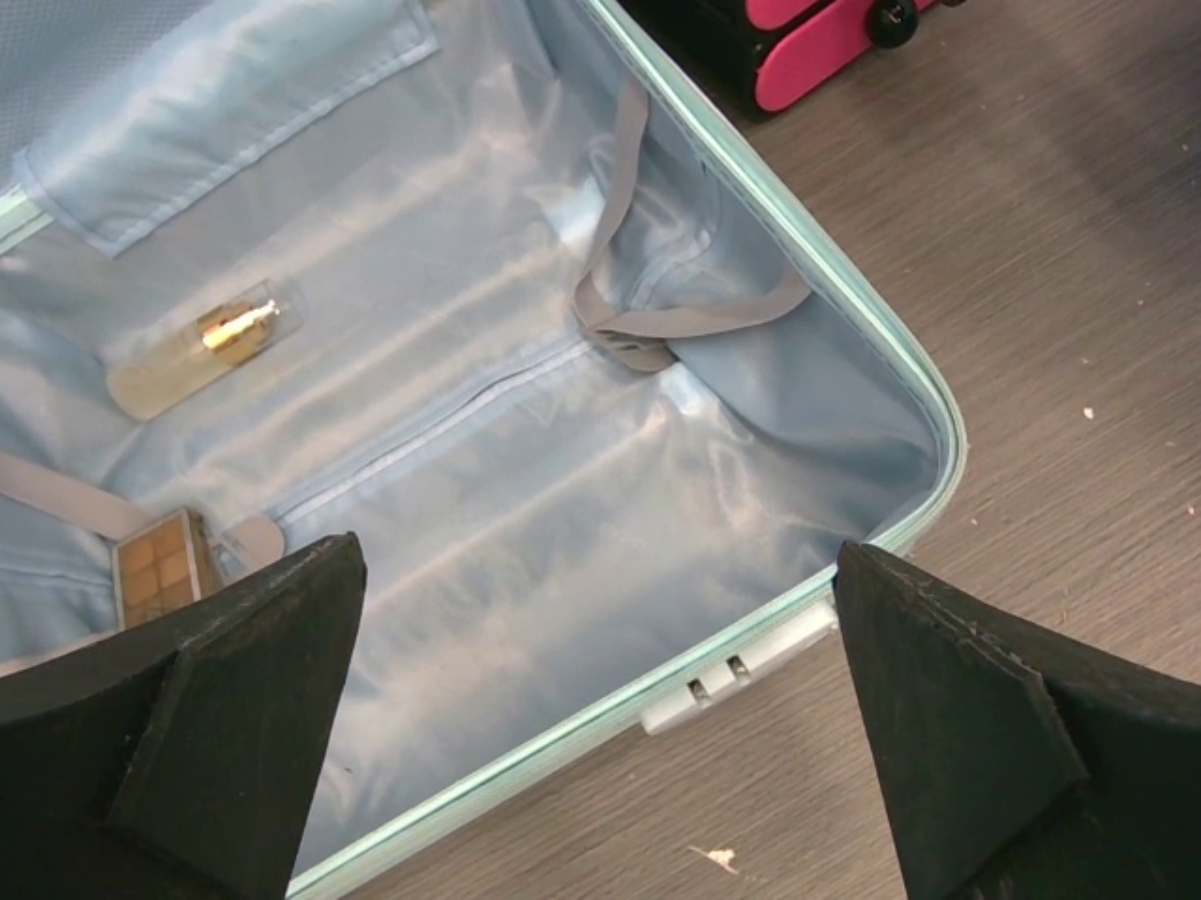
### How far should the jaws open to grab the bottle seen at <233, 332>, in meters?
It's about 0.04 meters across.

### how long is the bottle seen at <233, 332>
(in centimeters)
Around 12 centimeters, longest side.

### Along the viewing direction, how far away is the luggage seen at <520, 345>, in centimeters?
It's roughly 47 centimeters from the lens.

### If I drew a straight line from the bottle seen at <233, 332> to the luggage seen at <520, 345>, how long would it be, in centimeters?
Estimated: 19 centimeters.

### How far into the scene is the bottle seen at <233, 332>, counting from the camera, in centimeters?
Close to 50 centimeters.

